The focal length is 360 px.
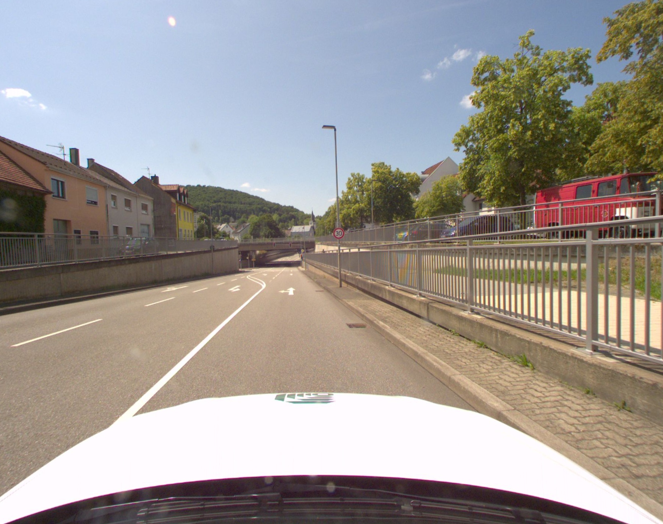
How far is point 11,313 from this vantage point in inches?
401

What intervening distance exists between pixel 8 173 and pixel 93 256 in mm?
9966

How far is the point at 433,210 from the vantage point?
52.8m

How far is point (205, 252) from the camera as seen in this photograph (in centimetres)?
3943

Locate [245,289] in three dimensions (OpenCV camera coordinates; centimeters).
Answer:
(-478, 152, 1956)

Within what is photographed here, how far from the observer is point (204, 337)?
7.13 m

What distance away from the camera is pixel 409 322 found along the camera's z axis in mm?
7859

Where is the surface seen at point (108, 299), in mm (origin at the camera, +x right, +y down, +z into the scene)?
(-9560, 1603, 14617)

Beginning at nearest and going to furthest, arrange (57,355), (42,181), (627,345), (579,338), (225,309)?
(627,345) < (579,338) < (57,355) < (225,309) < (42,181)

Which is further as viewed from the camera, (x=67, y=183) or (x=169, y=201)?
(x=169, y=201)

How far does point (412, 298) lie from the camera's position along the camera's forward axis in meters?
8.65

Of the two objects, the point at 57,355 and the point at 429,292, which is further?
the point at 429,292

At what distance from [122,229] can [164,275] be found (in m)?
12.7

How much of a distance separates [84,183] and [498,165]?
30.1 m

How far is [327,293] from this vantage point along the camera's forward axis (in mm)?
17125

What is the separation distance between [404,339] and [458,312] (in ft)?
3.59

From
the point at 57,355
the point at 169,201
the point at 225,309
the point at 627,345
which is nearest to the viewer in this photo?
the point at 627,345

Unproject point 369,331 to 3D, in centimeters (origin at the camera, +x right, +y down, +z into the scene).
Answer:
(79, 147, 793)

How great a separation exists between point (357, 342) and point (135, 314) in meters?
7.15

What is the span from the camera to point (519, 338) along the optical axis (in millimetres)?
4716

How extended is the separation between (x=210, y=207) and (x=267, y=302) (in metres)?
31.9

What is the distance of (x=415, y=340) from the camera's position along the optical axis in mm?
6307

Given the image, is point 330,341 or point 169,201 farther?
point 169,201
